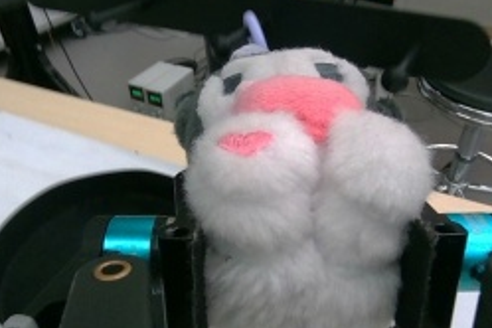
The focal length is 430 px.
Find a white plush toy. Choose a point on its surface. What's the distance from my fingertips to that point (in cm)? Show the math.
Where the fingertips would meet: pixel (280, 206), depth ≈ 11.2 cm
White plush toy: pixel (309, 172), depth ≈ 7.5 cm
Forward = object depth − fingertip depth = 7.5 − 11.2 = -3.7 cm
Right of the fingertips ≈ 0.2 cm
Down from the fingertips ≈ -0.8 cm
Distance = √(forward² + right² + down²) = √((-3.7)² + 0.2² + (-0.8)²) = 3.8 cm
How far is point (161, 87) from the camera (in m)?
1.579
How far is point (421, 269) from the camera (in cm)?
7.7
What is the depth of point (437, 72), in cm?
16.7
